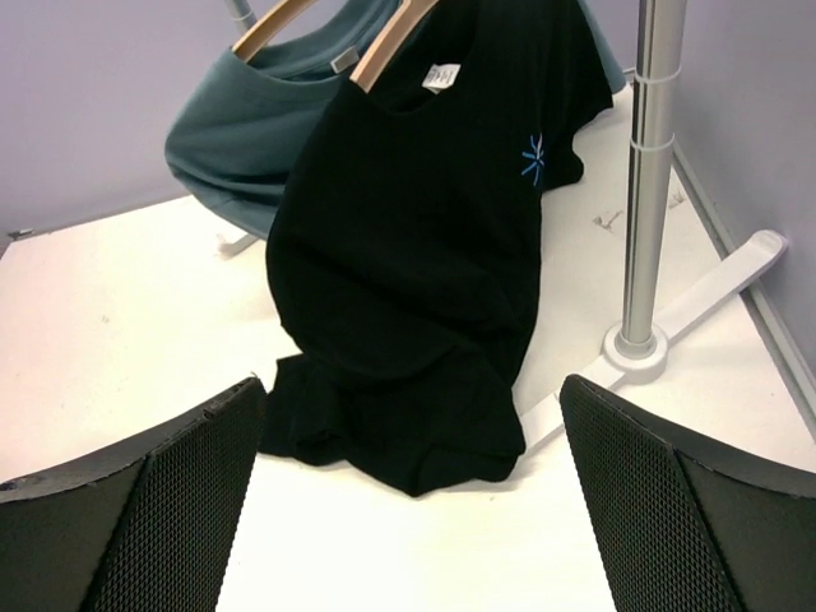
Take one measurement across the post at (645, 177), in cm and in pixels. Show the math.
Actual size ≈ 2.2 cm
Edges: (629, 177), (668, 179)
Size in pixels = √((668 − 629)² + (179 − 177)²) = 39 px
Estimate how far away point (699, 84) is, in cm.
60.0
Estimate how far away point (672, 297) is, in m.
0.511
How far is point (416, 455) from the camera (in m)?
0.465
